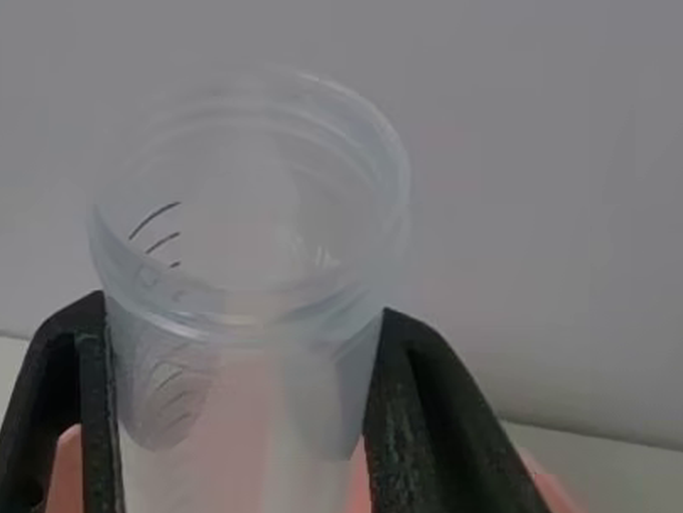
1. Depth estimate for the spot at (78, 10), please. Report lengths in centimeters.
About 31.1cm.
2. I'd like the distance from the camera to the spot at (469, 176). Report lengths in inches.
Approximately 13.0in.
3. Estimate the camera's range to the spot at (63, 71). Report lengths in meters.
Close to 0.323m.
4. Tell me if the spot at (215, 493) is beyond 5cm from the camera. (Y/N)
Y
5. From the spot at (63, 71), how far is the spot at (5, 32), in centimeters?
Close to 2.0cm.
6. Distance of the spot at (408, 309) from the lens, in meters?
The spot at (408, 309) sits about 0.367m away.
